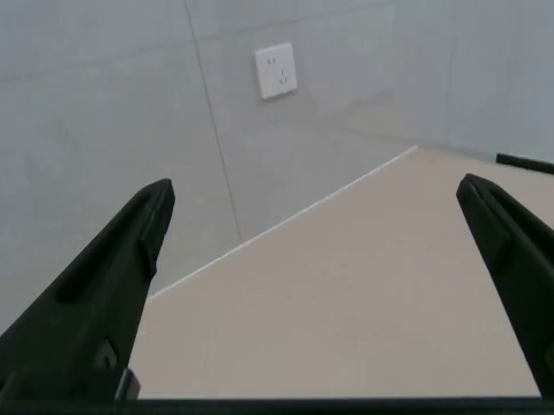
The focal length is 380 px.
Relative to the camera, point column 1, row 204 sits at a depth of 484mm.
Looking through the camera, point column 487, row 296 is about 545mm away.
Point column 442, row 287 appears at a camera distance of 574mm.
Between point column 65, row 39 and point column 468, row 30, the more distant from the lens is point column 468, row 30.
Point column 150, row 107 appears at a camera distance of 562mm.
